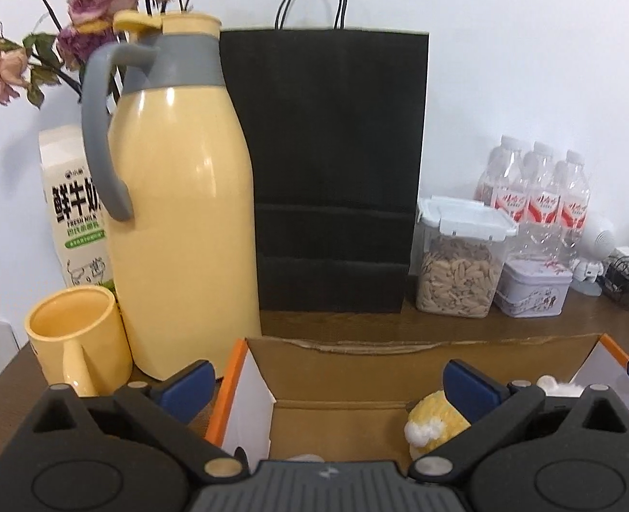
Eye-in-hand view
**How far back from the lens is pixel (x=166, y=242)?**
9.8 inches

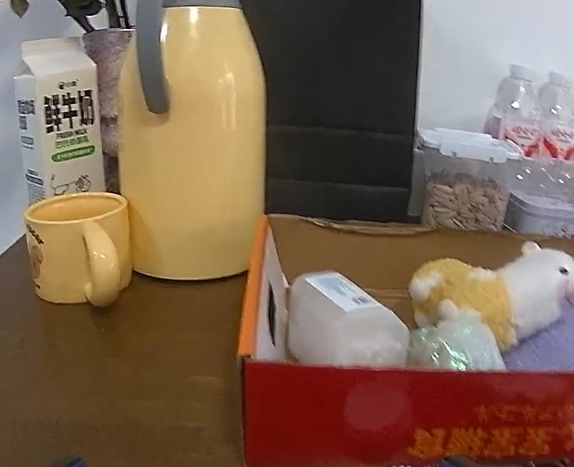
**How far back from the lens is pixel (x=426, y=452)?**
10.1 inches

